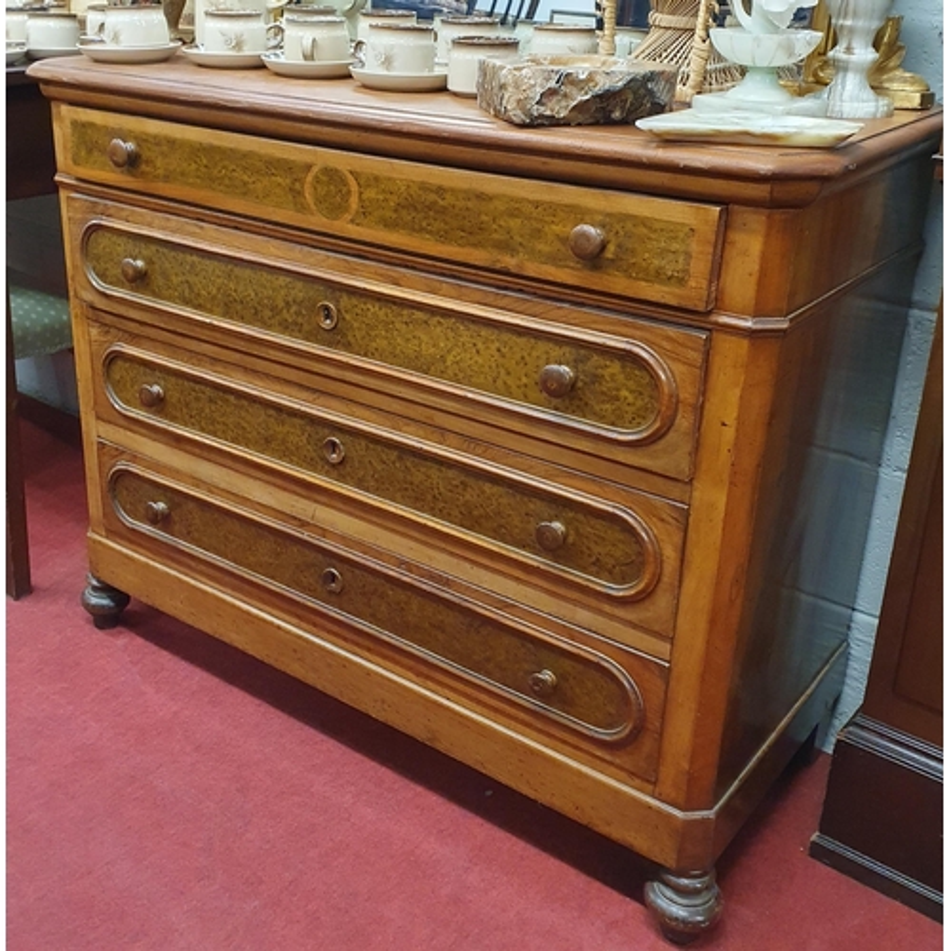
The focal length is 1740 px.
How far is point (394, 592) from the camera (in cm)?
239.8
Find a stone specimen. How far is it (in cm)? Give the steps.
Location: (575, 90)
Endpoints: (476, 90), (674, 90)
Size in pixels = 674 - 476 = 198 px
Real size ≈ 23.2 cm
Distance from the camera = focal length * real size / size in pixels = 1740 * 23.2 / 198 = 203.9 cm
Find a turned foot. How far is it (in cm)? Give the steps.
Location: (685, 904)
Endpoints: (651, 910), (721, 898)
Size in pixels = sqrt((721 - 651)^2 + (910 - 898)^2) = 71 px
Real size ≈ 9.2 cm
Distance from the camera = focal length * real size / size in pixels = 1740 * 9.2 / 71 = 225.5 cm
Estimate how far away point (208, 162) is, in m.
2.343
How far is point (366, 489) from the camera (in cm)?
237.3
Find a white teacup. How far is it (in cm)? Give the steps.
Location: (398, 48)
Endpoints: (354, 48), (434, 48)
Size in pixels = 434 - 354 = 80 px
Real size ≈ 10.5 cm
Distance from the camera = focal length * real size / size in pixels = 1740 * 10.5 / 80 = 228.4 cm
